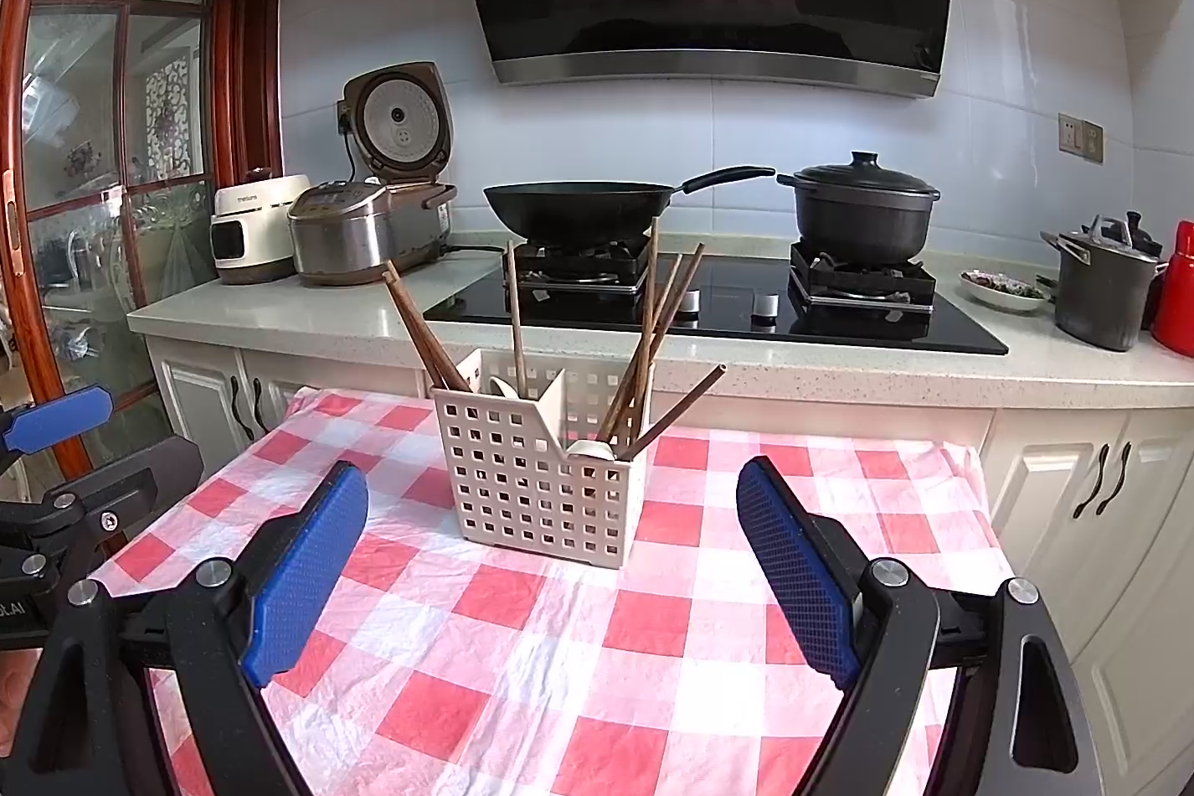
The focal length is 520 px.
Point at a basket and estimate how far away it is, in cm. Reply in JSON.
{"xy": [523, 493], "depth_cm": 37.3}
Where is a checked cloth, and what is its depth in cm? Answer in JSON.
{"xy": [472, 700], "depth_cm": 26.4}
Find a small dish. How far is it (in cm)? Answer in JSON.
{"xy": [993, 296], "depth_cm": 63.8}
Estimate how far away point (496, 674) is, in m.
0.28
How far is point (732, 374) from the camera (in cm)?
51.8
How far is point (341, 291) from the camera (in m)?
0.89
